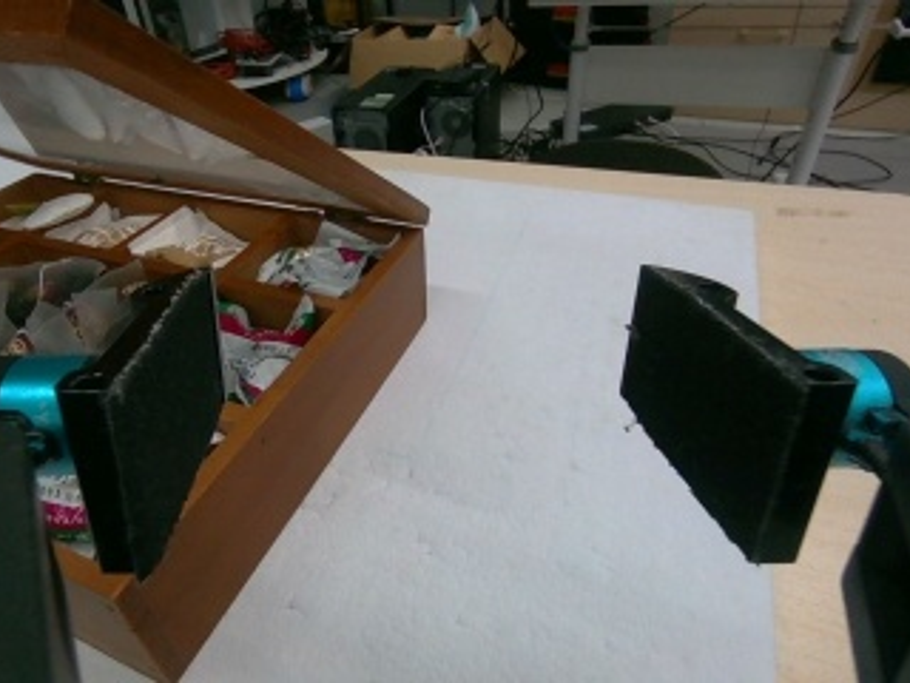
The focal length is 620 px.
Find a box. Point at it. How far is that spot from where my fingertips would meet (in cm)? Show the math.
Where the fingertips would meet: pixel (424, 387), depth ≈ 11.2 cm
Box: pixel (399, 41), depth ≈ 251.1 cm
Ahead = object depth − fingertip depth = 251.1 − 11.2 = 239.9 cm
Right of the fingertips ≈ 9.5 cm
Down from the fingertips ≈ -123.7 cm
Total distance = √(ahead² + right² + down²) = √(239.9² + 9.5² + (-123.7)²) = 270.1 cm
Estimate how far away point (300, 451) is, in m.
0.214
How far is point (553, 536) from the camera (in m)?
0.206
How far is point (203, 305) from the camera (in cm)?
10.4
